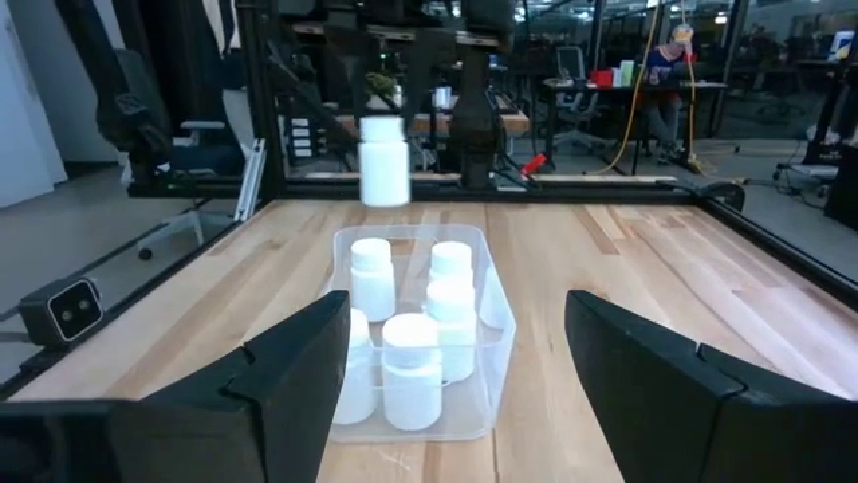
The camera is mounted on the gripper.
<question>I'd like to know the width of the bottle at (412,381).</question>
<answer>3 centimeters</answer>
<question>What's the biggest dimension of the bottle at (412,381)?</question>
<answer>7 centimeters</answer>
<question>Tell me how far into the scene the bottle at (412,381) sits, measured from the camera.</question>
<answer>26 centimeters</answer>
